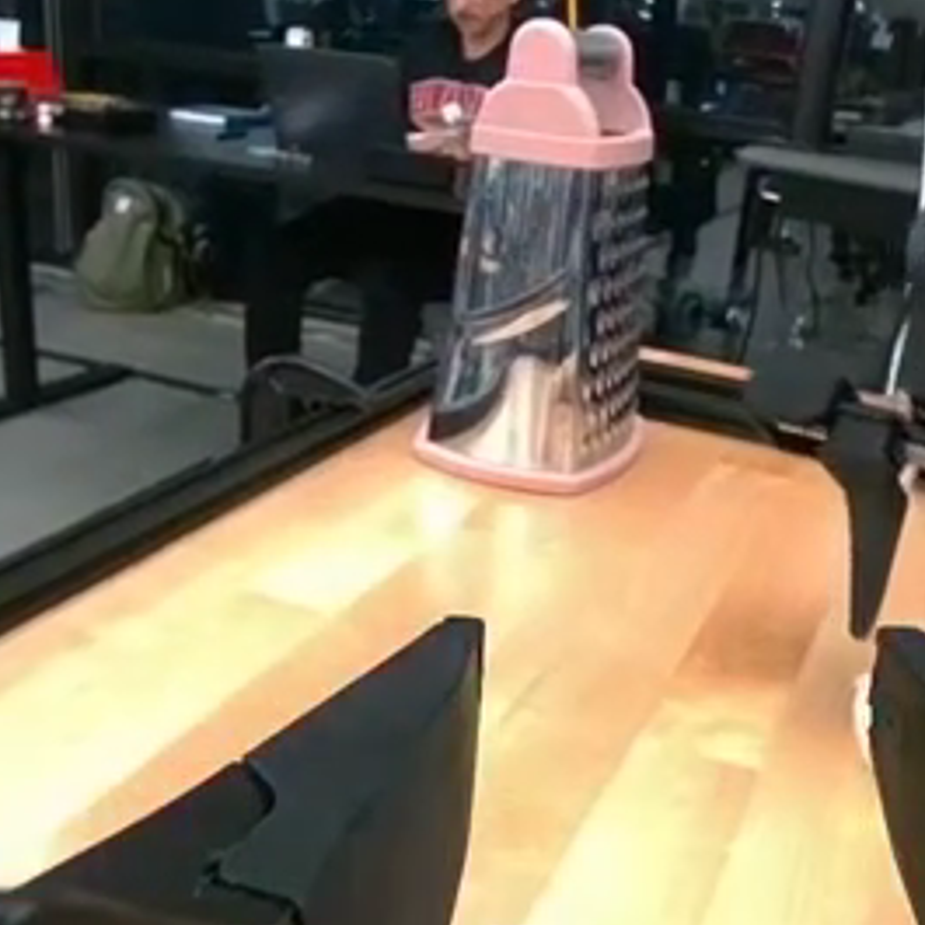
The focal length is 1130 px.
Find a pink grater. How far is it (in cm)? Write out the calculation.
Location: (553, 253)
Opposite edges: (526, 486), (563, 23)
Span in pixels = √((563 - 526)² + (486 - 23)²) = 464 px
Actual span ≈ 24.2 cm
Distance = focal length × actual span / span in pixels = 1130 × 24.2 / 464 = 58.9 cm
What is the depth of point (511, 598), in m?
0.512
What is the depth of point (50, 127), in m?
2.335
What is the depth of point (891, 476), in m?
0.440
